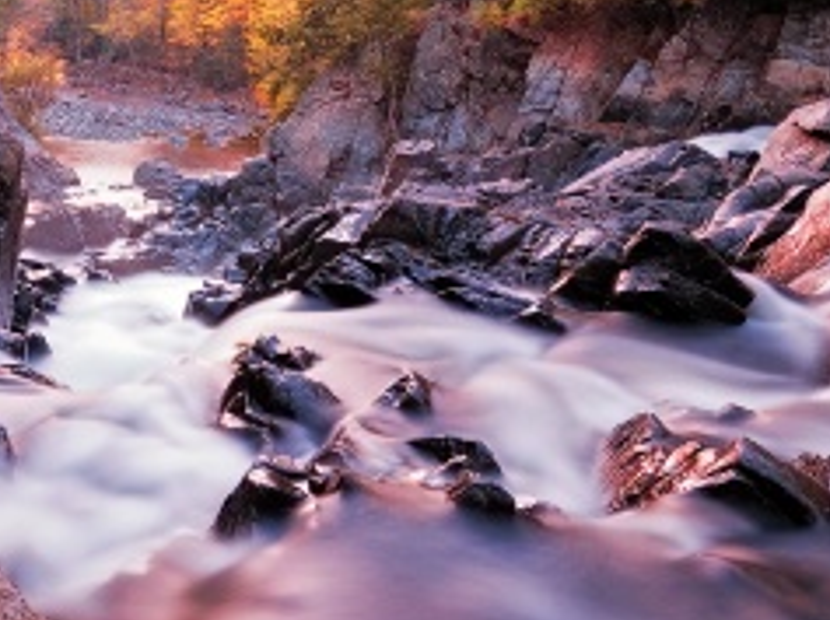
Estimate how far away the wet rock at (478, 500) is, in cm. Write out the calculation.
Opposite edges: (447, 491), (517, 507)
Physical span: about 37.7 cm
Span in the image = sqrt((517 - 447)^2 + (507 - 491)^2) = 72 px
Focal length: about 1040 px
Depth = focal length * physical span / span in the image = 1040 * 37.7 / 72 = 544.6 cm
